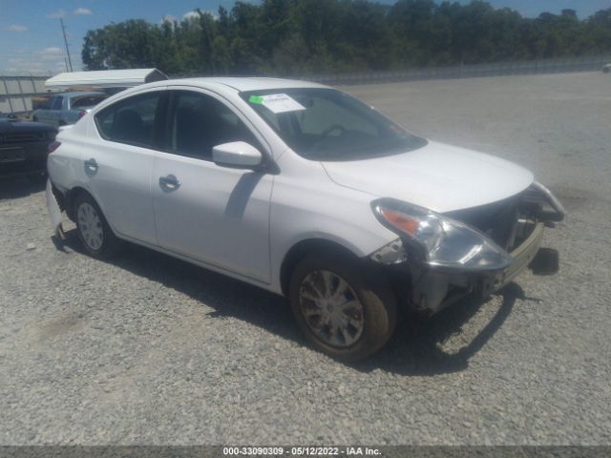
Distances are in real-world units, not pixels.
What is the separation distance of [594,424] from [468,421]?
640mm

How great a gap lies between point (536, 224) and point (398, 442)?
2019mm

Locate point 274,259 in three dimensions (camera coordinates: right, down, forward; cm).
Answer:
(-21, 20, 328)

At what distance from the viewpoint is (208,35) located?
233 feet

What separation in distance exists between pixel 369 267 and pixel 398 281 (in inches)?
8.2

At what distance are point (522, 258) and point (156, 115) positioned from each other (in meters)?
3.05

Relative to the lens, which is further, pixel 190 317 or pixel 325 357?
pixel 190 317

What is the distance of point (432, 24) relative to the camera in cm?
7938

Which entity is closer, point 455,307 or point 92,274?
point 455,307

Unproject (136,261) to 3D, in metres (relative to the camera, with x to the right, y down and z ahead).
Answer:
(-1.71, 0.33, 4.96)

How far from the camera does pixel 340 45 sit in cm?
7994

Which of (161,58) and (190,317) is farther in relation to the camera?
(161,58)

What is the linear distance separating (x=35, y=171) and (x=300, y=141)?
20.7ft

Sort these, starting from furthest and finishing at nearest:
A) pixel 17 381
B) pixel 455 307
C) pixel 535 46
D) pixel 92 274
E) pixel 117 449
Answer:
pixel 535 46, pixel 92 274, pixel 455 307, pixel 17 381, pixel 117 449

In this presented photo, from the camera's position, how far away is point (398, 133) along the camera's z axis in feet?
14.1

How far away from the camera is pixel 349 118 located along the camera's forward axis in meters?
4.50

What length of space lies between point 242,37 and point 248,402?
79.7 meters

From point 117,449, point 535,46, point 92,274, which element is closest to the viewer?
point 117,449

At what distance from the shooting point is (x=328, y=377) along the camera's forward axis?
9.91ft

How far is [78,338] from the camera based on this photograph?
3584 millimetres

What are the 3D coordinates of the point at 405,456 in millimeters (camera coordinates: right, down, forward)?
(489, 1116, 2408)

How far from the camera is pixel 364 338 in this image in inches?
118

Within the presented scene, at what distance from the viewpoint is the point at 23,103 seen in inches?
1368
